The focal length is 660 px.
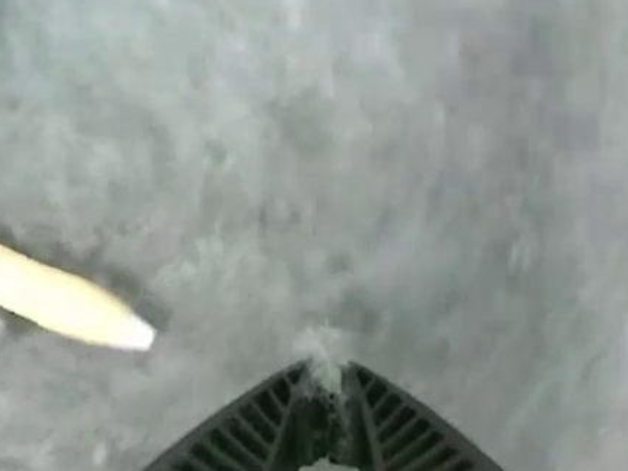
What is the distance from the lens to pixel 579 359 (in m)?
0.15

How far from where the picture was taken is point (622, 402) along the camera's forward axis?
14.8cm

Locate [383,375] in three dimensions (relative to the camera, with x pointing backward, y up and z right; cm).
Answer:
(-14.4, -3.1, 1.5)

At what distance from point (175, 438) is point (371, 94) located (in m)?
0.09

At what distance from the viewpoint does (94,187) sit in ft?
0.48

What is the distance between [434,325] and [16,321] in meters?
0.09

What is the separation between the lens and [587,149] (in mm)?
159

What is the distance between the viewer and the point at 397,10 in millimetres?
160

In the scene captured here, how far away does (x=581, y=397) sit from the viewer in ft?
0.48

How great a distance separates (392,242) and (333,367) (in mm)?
32

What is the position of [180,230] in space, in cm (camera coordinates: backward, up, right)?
(-14.7, 0.1, -2.9)

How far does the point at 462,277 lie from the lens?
5.91 inches

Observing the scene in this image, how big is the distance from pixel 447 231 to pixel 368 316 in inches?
1.08

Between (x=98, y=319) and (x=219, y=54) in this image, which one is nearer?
(x=98, y=319)

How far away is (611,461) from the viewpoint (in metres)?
0.14

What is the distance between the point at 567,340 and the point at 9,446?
0.398ft

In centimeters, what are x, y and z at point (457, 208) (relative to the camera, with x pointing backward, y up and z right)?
(-15.3, 0.6, 3.4)

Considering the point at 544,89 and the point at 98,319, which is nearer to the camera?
the point at 98,319

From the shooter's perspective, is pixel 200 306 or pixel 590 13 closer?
pixel 200 306

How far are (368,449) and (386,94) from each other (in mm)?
85

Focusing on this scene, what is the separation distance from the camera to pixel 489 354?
0.15 m
